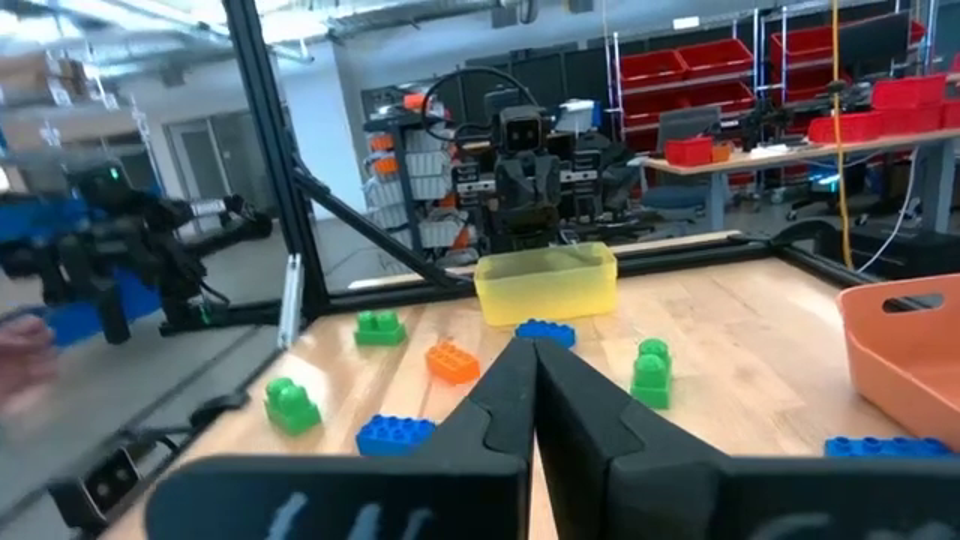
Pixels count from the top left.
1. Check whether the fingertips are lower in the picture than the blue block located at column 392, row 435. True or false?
False.
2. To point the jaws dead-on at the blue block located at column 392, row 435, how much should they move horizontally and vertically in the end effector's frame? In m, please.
0.085 metres left, 0.210 metres down.
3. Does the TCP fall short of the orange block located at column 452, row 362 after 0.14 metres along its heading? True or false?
True.
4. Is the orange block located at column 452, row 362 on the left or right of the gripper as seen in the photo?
Left.
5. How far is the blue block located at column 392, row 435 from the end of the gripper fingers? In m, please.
Approx. 0.324 metres.
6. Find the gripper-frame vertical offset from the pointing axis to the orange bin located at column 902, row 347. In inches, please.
5.5 inches down.
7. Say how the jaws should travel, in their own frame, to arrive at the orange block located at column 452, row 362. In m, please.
0.042 metres left, 0.210 metres down, 0.347 metres forward.
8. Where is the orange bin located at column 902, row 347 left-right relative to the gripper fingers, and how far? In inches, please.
13.2 inches right.
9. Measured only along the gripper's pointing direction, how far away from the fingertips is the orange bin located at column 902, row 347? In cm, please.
Approx. 25.4 centimetres.
